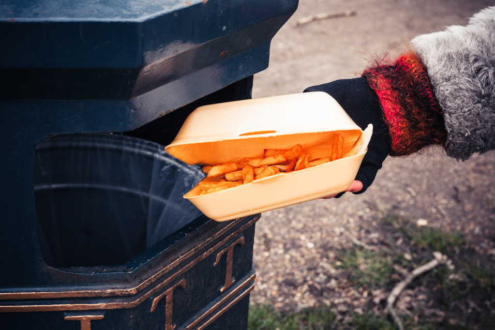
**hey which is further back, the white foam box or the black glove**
The black glove

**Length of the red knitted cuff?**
10.9 cm

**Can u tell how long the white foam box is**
19.9 cm

